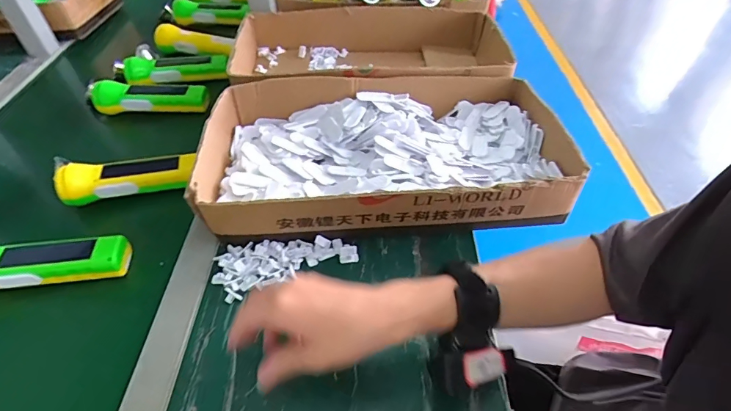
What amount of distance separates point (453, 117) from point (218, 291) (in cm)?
39.6

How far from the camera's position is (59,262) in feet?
1.391

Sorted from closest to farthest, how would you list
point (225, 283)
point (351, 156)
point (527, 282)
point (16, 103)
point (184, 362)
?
point (527, 282)
point (184, 362)
point (225, 283)
point (351, 156)
point (16, 103)

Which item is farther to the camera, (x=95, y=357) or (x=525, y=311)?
(x=95, y=357)

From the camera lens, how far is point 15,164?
0.827 metres

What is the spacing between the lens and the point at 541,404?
1.547 feet

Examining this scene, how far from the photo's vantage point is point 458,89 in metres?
0.603

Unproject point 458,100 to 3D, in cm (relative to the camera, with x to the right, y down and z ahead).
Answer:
(14.1, -16.0, 62.5)

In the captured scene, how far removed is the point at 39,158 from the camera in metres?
0.862

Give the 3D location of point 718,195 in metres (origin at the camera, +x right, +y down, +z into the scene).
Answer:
(0.224, -0.006, 0.260)

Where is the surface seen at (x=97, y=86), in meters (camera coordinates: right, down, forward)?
(-0.418, -0.185, 0.641)

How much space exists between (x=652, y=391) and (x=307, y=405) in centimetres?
35.6

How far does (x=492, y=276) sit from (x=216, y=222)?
0.283 metres

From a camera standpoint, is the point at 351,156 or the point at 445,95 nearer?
the point at 351,156

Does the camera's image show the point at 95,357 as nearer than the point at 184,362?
No

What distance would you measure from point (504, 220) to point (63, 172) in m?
0.529

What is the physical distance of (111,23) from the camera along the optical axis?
91.7 cm

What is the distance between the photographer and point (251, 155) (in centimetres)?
52.0

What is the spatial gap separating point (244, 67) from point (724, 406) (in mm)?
655

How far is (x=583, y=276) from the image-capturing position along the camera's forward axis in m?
0.349

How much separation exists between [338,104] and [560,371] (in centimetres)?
43.7

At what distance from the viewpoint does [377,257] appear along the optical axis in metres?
0.465

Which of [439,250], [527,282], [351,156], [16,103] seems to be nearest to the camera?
[527,282]
